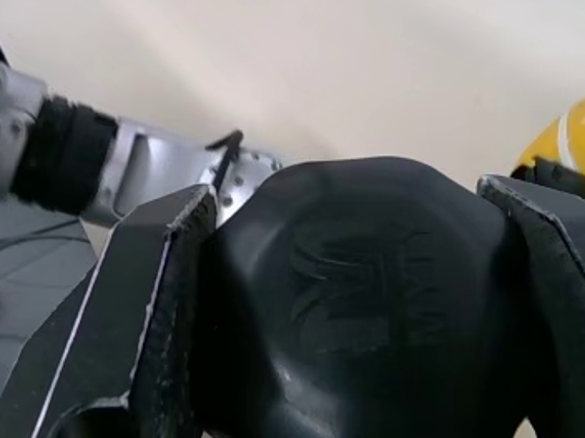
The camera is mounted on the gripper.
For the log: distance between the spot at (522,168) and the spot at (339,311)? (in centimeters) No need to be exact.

21 cm.

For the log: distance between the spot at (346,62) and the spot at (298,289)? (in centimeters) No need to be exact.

46 cm.

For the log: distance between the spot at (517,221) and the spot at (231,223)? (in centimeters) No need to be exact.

4 cm.

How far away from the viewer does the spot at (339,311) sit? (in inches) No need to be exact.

3 in.

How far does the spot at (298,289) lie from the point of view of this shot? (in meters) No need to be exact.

0.08 m.

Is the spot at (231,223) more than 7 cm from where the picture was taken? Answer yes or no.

Yes.

